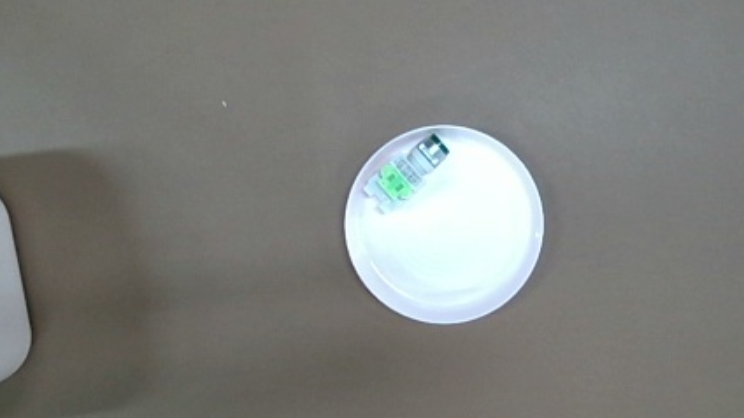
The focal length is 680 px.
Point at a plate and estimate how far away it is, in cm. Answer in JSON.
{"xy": [450, 255], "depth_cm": 64.5}
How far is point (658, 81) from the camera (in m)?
0.635
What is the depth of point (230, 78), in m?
0.639
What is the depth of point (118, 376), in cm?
66.3
